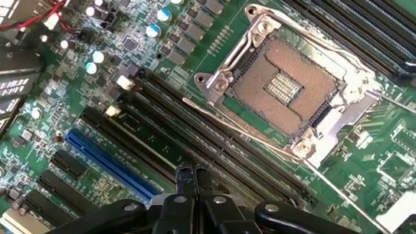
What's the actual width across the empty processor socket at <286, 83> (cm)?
6.0 cm

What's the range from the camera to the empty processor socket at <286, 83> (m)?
0.199 m

